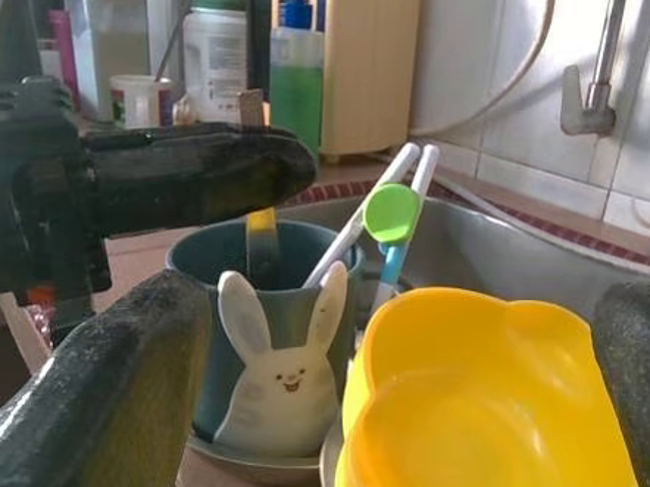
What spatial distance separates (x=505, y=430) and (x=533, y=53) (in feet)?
1.71

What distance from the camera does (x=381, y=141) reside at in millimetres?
807

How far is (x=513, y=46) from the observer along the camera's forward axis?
0.70 metres

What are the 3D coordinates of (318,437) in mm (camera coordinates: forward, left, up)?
(263, 3, -88)

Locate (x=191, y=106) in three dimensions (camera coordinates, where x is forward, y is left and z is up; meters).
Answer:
(0.990, 0.217, 0.223)

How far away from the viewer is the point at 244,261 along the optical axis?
0.30 m

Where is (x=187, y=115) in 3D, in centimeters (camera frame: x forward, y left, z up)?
(96.9, 21.9, 20.4)

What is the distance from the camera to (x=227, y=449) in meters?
0.26

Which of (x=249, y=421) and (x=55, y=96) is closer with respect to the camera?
(x=55, y=96)

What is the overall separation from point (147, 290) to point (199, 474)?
0.665 ft

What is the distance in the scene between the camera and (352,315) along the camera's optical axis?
255 mm

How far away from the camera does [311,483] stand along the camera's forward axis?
0.26 m

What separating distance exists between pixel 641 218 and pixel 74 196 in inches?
23.57

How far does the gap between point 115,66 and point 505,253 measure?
0.66 meters

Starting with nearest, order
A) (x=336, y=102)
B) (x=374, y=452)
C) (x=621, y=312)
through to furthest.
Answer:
(x=621, y=312)
(x=374, y=452)
(x=336, y=102)

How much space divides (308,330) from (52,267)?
100 mm

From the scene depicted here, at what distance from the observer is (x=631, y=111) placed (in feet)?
1.98

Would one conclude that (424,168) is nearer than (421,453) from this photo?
No

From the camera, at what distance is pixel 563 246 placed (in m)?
0.59

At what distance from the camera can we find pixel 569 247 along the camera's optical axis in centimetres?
58.1

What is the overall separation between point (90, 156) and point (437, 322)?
0.14 m

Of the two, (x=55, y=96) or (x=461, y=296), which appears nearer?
(x=55, y=96)

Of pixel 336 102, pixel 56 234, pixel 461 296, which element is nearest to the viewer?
pixel 56 234
